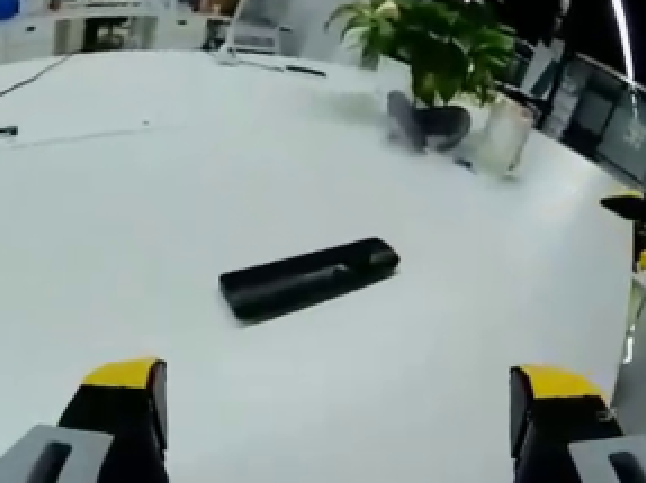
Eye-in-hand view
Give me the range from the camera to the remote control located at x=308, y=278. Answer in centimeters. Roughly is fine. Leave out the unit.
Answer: 25
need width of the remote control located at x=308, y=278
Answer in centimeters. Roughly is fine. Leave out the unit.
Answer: 4
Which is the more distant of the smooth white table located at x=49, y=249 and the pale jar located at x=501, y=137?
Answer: pale jar
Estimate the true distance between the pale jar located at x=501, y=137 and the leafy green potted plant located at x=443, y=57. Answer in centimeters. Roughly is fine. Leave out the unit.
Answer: 19
